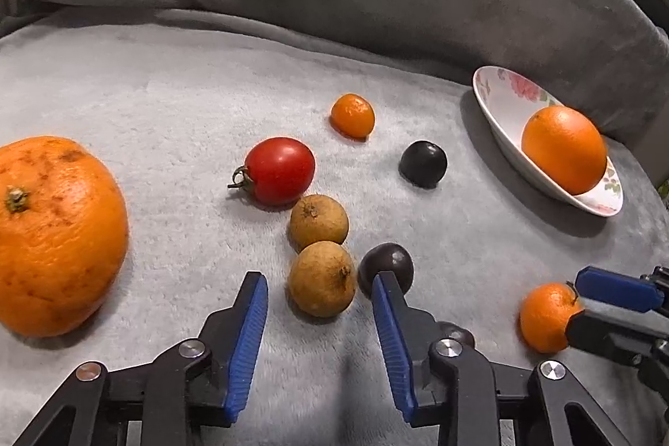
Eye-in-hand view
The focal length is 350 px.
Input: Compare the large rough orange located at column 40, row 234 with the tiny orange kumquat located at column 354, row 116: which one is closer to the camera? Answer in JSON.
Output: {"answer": "large rough orange"}
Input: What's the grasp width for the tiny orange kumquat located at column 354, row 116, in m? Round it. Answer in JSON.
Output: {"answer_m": 0.03}
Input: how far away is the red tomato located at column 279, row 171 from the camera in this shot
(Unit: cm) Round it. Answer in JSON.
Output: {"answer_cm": 16}
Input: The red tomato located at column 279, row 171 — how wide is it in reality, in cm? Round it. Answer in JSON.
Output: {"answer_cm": 3}
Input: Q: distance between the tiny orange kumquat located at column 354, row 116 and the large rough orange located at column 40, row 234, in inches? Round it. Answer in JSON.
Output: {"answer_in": 7}
